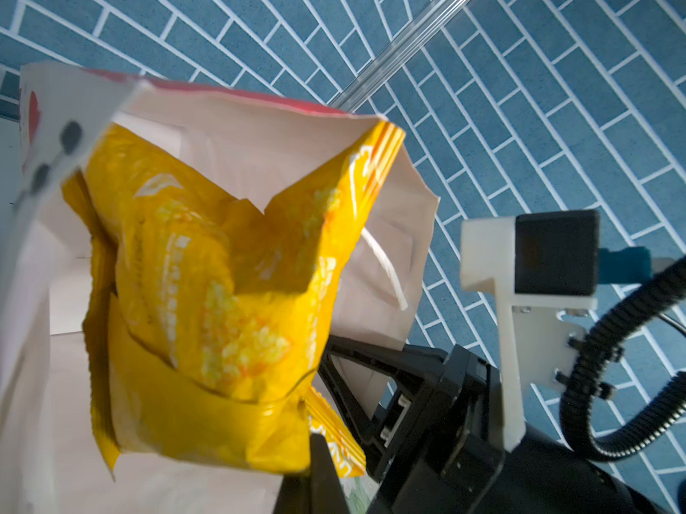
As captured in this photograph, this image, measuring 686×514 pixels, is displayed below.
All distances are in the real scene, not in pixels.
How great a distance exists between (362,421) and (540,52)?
623 mm

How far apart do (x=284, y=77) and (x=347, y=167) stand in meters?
0.55

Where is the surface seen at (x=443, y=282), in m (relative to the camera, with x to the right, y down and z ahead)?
(0.190, 0.051, 0.589)

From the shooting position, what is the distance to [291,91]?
1.833 ft

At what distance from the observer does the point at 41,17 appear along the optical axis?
280 millimetres

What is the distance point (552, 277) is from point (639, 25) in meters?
0.59

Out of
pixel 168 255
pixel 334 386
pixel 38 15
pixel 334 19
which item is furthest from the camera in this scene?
pixel 334 19

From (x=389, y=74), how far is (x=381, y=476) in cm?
66.7

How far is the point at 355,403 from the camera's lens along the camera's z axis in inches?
6.19

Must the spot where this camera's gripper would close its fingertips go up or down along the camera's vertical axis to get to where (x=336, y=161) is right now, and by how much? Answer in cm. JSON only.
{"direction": "up", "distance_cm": 7.8}

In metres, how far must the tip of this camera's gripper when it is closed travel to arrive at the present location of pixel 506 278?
0.10

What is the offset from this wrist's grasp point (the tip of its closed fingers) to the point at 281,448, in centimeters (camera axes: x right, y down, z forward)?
(-0.2, -1.7, -2.6)

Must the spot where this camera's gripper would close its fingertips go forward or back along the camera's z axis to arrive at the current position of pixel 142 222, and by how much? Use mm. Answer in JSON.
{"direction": "back", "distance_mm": 25}

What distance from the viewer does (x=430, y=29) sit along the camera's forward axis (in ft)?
1.95

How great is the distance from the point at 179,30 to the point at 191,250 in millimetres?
441

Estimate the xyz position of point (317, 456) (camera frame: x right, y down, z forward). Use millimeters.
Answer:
(-7, 47, 69)

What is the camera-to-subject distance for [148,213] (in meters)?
0.06

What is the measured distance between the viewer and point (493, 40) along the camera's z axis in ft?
1.85

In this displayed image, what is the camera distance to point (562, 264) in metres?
0.11

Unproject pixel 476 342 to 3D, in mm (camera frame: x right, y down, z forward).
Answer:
(245, 153, 566)

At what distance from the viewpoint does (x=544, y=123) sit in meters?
0.53

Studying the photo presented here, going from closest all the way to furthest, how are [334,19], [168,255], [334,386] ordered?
[168,255]
[334,386]
[334,19]

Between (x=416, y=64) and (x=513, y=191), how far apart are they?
29.6cm

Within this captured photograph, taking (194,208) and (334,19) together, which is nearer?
(194,208)

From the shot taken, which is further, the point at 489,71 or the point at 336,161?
the point at 489,71

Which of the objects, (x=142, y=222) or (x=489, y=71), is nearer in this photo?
(x=142, y=222)

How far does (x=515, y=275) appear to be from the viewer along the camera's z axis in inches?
4.65
